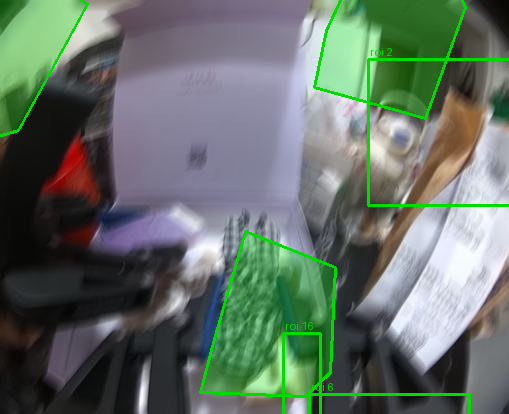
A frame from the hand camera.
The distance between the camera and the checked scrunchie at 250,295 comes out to 10.2 cm.
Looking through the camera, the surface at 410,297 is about 11.8 cm away.
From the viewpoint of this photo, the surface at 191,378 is 12.5 cm away.
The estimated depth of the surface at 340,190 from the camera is 24.9 cm.
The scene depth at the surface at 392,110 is 261.9 cm.
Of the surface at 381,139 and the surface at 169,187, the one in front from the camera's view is the surface at 169,187.
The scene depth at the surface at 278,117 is 20.2 cm.
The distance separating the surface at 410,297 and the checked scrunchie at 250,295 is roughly 13.0 cm.
